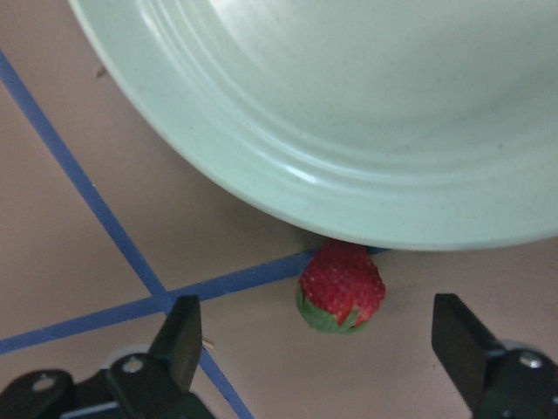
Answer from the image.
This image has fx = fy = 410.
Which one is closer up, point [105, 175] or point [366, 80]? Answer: It's point [366, 80].
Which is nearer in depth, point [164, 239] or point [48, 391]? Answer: It's point [48, 391].
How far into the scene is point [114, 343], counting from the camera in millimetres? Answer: I'd estimate 228 millimetres.
